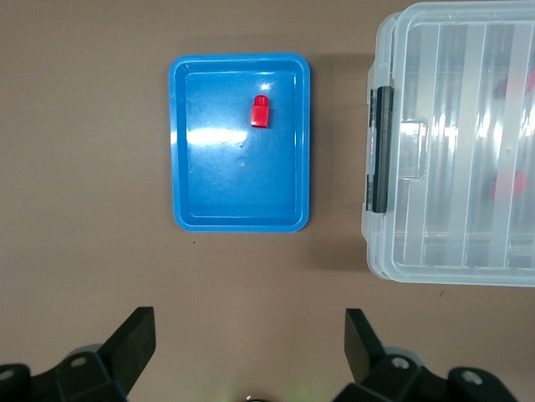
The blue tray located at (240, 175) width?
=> approx. 26.3 cm
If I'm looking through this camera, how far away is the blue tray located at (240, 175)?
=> approx. 64.5 cm
